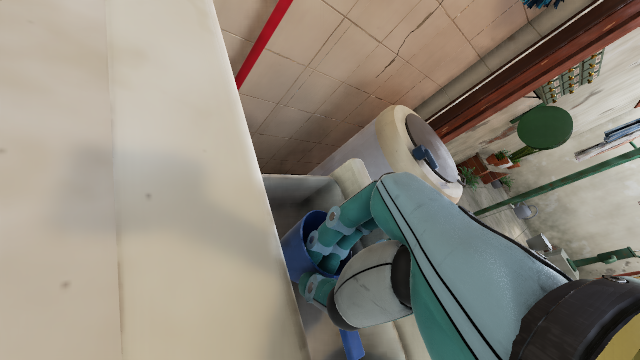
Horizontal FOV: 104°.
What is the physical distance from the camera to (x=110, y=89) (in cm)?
8.2

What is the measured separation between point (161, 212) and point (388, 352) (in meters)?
0.20

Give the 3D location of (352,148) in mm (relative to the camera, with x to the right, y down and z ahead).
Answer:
(98, -95, 760)

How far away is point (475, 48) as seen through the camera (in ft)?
2.75

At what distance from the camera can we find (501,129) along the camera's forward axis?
2389 mm

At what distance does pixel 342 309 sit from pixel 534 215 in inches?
209.58

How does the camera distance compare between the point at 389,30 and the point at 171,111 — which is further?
the point at 389,30

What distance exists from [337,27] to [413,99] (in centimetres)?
52.8

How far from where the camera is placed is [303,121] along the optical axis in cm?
89.0

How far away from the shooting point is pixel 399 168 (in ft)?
2.08

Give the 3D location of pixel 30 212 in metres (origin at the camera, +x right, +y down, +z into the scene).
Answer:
(-0.065, 0.007, 0.056)

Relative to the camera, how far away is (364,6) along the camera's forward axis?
0.57 meters

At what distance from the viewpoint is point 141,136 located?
0.267 ft

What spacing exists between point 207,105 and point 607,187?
5.69 metres

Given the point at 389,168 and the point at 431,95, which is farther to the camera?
the point at 431,95

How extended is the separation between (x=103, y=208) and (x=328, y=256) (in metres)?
0.15

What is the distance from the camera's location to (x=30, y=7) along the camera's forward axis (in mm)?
78

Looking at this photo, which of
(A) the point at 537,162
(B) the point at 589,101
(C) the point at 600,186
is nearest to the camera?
(B) the point at 589,101

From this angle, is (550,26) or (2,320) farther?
(550,26)

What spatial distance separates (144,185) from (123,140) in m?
0.02

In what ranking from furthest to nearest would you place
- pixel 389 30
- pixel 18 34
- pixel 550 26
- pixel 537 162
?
pixel 537 162 > pixel 550 26 > pixel 389 30 > pixel 18 34

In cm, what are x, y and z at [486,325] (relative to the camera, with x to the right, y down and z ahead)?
(4.0, 3.5, 6.0)

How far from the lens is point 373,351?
20.8cm
